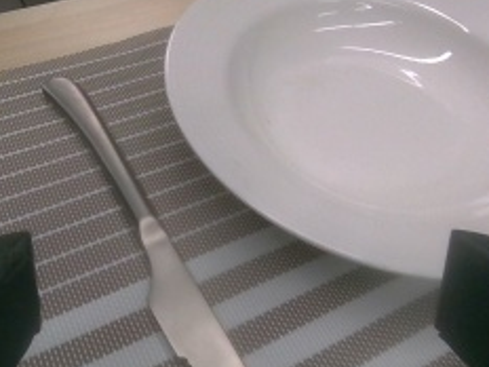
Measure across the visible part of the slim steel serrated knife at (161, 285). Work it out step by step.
Actual span ≈ 1.9 cm
Edge pixels: (147, 294), (187, 270)
Span in pixels = √((187 − 147)² + (294 − 270)²) = 47 px
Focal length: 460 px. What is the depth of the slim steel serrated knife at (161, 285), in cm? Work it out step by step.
Distance from the camera = focal length × actual span ÷ span in pixels = 460 × 1.9 ÷ 47 = 18.6 cm
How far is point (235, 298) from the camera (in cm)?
18.4
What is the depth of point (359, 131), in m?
0.23
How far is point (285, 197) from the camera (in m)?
0.17
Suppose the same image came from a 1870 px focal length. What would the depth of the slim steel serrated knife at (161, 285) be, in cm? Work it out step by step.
Distance from the camera = focal length × actual span ÷ span in pixels = 1870 × 1.9 ÷ 47 = 75.6 cm
